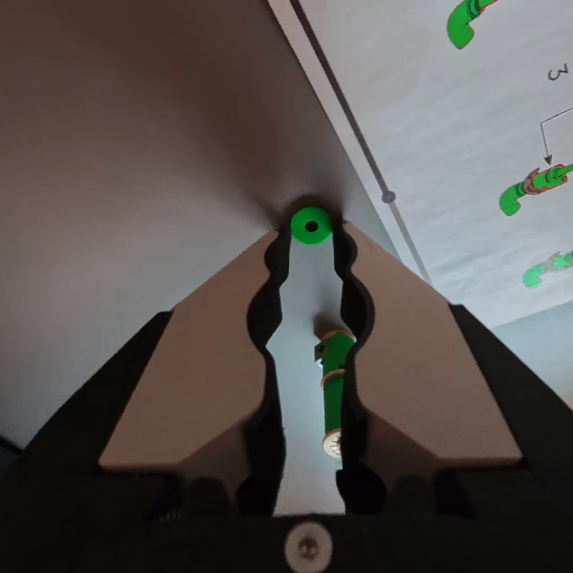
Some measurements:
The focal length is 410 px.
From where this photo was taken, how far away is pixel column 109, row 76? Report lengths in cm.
about 12.5 cm
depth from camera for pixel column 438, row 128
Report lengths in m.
about 0.127 m
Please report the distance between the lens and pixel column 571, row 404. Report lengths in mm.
about 207 mm
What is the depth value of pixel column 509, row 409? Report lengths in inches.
about 2.8 in
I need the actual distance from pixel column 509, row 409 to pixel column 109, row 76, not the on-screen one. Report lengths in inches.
about 5.4 in
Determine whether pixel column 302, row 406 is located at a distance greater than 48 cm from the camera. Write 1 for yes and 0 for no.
0
